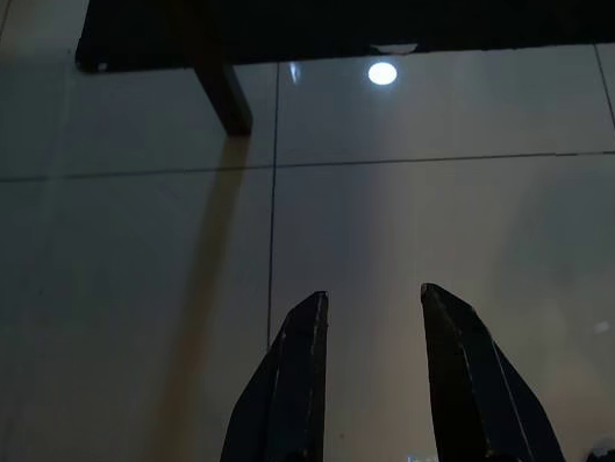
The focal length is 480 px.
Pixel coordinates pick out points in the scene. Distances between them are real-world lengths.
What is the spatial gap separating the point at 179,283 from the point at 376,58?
0.520 meters

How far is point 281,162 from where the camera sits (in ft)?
2.645

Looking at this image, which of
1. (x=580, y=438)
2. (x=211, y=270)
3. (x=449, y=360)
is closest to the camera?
(x=449, y=360)

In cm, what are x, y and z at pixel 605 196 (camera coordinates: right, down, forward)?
(46.9, -5.5, 71.4)

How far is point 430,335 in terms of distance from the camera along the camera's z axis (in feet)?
0.330

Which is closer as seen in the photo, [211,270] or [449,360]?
[449,360]

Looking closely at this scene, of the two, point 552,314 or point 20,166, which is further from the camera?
point 20,166

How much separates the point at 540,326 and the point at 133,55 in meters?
0.853

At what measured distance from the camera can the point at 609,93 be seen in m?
0.769

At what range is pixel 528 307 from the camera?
66.9cm

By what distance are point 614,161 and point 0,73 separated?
111.4 cm

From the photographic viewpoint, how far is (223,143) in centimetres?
83.3

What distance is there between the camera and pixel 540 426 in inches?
2.69

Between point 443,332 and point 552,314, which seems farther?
point 552,314

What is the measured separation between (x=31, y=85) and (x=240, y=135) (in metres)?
0.426

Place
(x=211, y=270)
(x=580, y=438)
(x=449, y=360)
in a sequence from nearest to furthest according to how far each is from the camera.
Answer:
1. (x=449, y=360)
2. (x=580, y=438)
3. (x=211, y=270)

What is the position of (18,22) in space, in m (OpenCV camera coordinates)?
(-0.569, -0.410, 0.971)

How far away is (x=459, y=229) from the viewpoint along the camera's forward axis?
727mm

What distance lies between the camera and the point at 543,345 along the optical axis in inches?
25.50

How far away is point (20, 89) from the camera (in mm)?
924

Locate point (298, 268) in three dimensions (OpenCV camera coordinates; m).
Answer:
(-0.014, 0.060, 0.743)

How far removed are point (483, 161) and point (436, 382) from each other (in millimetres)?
734

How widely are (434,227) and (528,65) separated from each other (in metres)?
0.350
